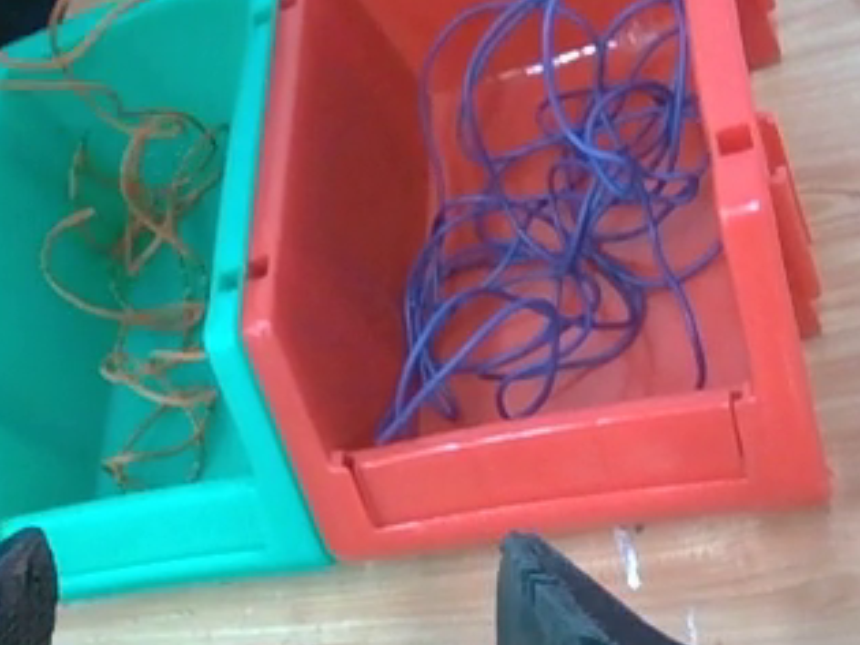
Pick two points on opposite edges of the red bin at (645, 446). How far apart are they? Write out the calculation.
Physical size ≈ 12.2 cm
Opposite edges: (260, 192), (775, 129)
Size in pixels = √((775 − 260)² + (192 − 129)²) = 519 px
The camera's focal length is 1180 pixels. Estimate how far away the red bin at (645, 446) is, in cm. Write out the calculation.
Depth = focal length × physical size / size in pixels = 1180 × 12.2 / 519 = 27.7 cm
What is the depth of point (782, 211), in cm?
23.4
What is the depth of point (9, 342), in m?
0.369
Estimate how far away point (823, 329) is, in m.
0.288
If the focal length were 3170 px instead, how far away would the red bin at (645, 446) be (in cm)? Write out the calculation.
Depth = focal length × physical size / size in pixels = 3170 × 12.2 / 519 = 74.5 cm
